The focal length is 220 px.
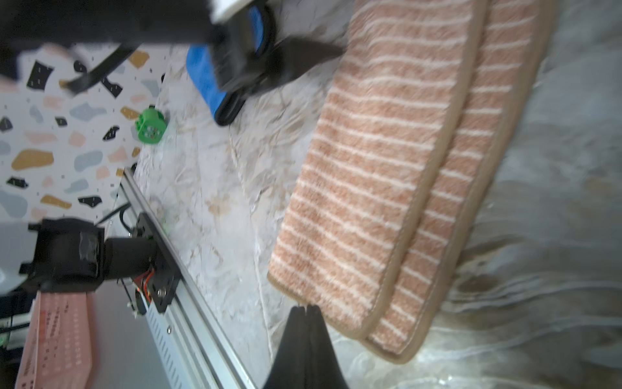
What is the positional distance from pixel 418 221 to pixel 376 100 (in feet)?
0.317

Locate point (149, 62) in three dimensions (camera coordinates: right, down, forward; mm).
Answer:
(-380, -294, 525)

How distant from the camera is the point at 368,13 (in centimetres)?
19.8

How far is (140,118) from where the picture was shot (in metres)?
0.418

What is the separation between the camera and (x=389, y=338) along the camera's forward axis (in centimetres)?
15.1

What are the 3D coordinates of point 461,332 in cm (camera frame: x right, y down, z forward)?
(9.2, 7.7, 12.9)

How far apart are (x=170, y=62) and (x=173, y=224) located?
0.354 m

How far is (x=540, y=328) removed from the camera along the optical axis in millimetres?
111

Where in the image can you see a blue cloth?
(202, 77)

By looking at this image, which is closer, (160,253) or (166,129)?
(160,253)

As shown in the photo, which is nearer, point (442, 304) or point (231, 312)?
point (442, 304)

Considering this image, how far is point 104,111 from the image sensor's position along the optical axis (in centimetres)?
50.4

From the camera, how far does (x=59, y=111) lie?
1.496 ft

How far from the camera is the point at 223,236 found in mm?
279

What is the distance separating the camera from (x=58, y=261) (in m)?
0.264

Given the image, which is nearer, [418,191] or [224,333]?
[418,191]

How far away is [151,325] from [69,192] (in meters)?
0.403

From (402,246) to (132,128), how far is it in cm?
67.2
